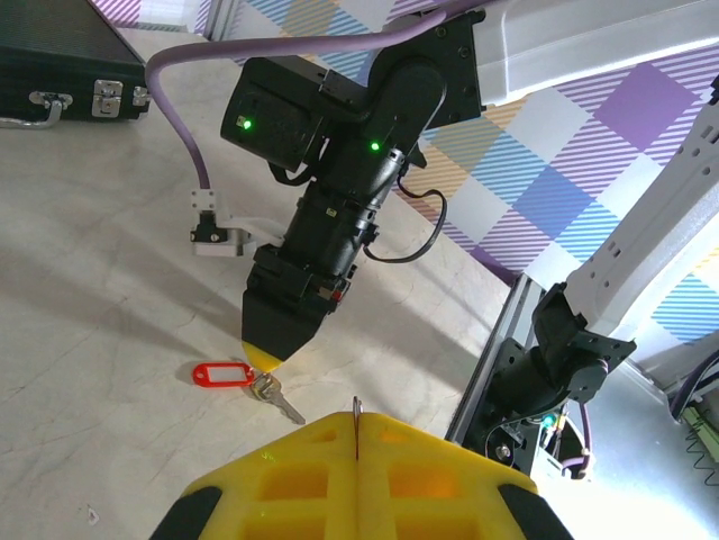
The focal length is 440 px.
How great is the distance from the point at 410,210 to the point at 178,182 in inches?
14.43

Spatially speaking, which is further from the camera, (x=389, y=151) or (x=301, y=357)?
(x=301, y=357)

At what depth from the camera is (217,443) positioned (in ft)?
1.011

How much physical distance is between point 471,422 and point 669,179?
27.5 cm

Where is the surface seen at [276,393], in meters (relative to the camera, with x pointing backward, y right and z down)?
(-0.358, -0.062, 0.099)

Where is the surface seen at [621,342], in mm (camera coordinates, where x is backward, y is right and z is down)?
(-391, 240, 63)

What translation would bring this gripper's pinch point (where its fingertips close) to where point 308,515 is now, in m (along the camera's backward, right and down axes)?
(0.034, -0.007, -0.002)

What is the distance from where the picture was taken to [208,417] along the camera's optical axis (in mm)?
317

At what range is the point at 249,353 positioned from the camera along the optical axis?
1.083 ft

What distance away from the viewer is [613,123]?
0.624m

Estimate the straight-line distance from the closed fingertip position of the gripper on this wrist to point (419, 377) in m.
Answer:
0.375

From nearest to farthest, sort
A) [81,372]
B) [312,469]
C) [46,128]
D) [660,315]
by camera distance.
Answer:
[312,469]
[81,372]
[46,128]
[660,315]

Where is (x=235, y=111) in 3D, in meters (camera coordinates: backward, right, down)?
(-0.268, -0.072, -0.097)

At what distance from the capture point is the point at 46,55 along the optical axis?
399 mm

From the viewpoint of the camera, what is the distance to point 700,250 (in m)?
0.336

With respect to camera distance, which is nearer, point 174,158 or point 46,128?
point 46,128

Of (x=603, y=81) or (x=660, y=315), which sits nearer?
(x=603, y=81)

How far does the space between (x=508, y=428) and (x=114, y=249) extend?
0.414 m

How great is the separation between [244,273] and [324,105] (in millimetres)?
224

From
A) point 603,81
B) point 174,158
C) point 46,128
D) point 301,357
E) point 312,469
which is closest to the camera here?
point 312,469

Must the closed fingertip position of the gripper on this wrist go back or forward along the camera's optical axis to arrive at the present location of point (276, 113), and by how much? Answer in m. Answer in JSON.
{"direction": "forward", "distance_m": 0.172}

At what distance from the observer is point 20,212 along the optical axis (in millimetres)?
358

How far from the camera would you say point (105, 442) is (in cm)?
27.4

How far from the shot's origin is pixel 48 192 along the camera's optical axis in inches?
15.19

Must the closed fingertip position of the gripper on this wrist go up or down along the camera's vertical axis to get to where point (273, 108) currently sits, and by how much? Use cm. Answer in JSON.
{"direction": "up", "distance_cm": 13.3}

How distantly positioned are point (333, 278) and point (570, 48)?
0.640 ft

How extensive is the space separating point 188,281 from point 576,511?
0.436m
